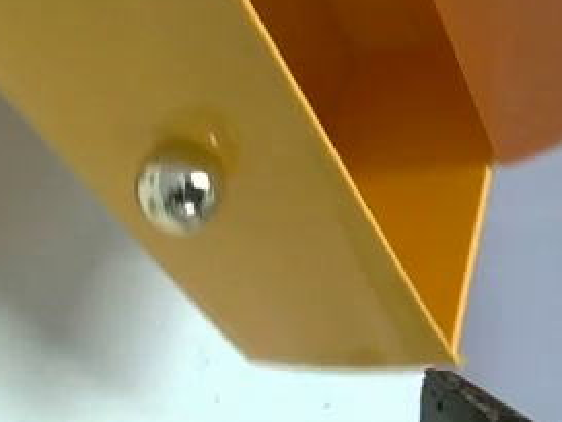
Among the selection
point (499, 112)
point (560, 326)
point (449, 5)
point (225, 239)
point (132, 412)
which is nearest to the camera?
point (225, 239)

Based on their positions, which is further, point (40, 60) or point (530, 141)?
point (530, 141)

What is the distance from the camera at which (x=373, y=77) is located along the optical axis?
34.8cm

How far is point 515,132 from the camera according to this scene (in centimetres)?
29.4

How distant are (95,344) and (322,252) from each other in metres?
0.176

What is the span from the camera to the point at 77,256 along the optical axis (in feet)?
1.172

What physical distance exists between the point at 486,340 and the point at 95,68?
0.621m

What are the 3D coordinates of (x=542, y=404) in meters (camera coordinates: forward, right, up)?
(0.714, 0.230, -0.171)

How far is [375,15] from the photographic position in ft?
1.092

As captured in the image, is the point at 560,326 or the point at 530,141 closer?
the point at 530,141

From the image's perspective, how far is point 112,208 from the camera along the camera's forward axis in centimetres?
23.3

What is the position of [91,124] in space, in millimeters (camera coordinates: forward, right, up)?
(206, -48, 22)

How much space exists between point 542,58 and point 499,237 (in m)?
0.505

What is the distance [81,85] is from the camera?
196mm

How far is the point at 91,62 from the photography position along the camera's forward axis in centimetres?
19.0

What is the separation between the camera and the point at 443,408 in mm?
132

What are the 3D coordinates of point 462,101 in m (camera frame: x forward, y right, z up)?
(0.323, 0.069, 0.041)

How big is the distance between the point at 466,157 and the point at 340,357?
3.75 inches

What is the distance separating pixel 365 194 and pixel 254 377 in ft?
0.604

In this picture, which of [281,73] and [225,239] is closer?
[281,73]

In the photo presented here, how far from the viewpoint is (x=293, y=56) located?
0.321 m

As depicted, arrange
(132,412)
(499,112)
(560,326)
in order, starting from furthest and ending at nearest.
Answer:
(560,326), (132,412), (499,112)

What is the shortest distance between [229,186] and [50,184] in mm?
163
